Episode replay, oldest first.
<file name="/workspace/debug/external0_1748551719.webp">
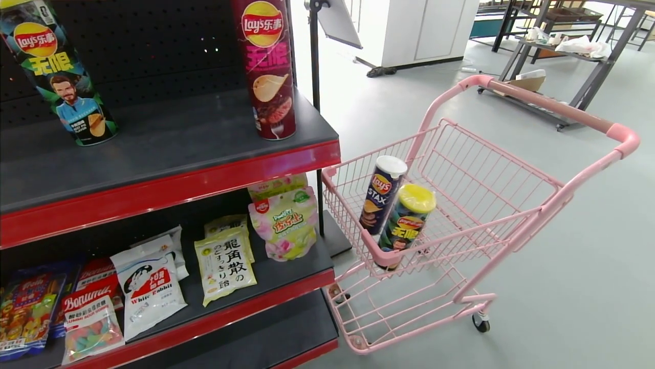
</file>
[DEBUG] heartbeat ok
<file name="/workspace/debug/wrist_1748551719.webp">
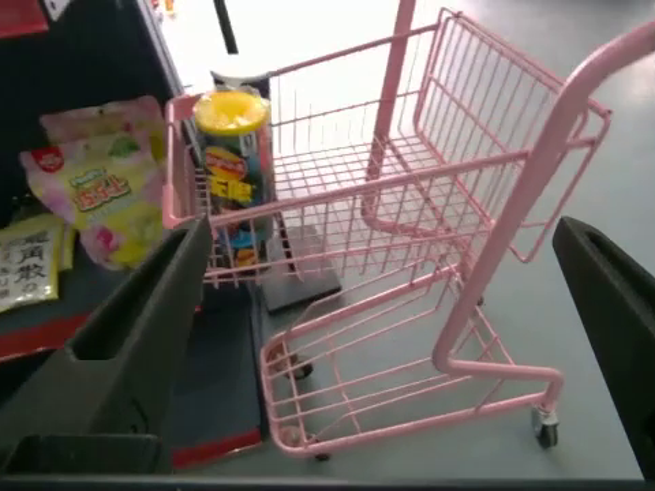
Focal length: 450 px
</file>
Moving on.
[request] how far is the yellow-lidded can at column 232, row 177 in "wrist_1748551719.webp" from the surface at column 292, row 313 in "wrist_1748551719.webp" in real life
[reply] 34.0 inches
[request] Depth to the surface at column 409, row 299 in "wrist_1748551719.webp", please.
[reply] 47.9 inches
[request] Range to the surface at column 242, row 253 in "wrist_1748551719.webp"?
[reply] 20.4 inches
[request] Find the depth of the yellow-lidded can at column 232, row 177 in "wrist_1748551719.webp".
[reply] 17.9 inches
